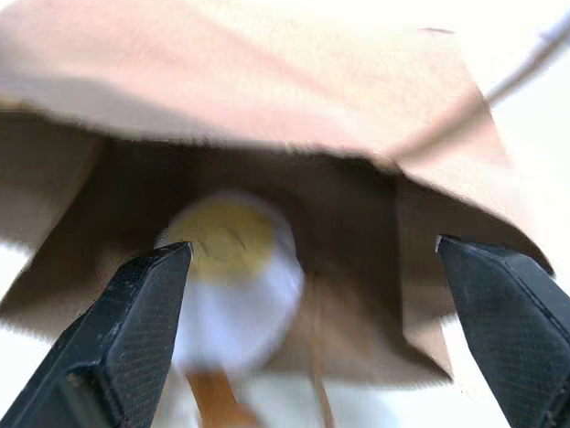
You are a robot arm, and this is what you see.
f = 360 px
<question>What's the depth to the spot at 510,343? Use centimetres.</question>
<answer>approx. 7.1 cm</answer>
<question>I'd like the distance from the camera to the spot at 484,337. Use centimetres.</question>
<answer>approx. 7.9 cm</answer>
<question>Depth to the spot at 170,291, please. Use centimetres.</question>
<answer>approx. 8.5 cm</answer>
